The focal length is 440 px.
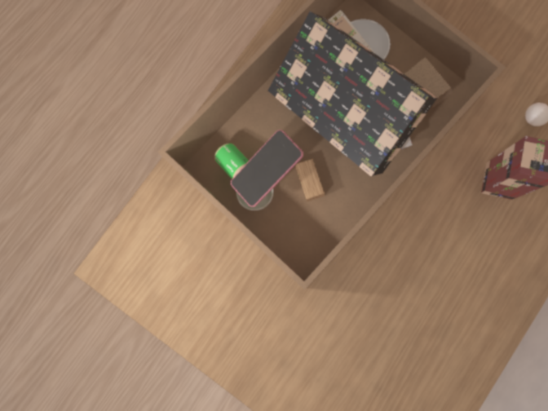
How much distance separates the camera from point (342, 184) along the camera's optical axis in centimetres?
96.9

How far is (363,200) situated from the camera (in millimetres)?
958

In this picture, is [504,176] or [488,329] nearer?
[504,176]

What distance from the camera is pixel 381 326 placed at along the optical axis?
36.02 inches

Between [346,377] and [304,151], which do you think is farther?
[304,151]

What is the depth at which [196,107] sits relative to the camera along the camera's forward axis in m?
1.843

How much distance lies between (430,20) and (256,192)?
514 mm

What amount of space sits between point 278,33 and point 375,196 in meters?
0.400

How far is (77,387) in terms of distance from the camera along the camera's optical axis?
1.711 meters

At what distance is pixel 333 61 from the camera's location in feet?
2.750

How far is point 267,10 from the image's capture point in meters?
1.883

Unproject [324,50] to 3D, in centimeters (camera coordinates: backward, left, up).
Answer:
(-84.5, -9.9, 29.9)

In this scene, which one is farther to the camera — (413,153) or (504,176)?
(413,153)

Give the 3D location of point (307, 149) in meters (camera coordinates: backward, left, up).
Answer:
(-0.990, -0.075, 0.126)

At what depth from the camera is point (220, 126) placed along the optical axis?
1.014 meters

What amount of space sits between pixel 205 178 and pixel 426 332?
58.5 cm

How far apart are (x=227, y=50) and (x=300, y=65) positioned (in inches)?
42.84

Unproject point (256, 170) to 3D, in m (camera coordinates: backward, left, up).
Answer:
(-0.884, 0.034, 0.070)

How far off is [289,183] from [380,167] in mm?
226

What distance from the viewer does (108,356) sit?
5.633 feet

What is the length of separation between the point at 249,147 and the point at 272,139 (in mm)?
144
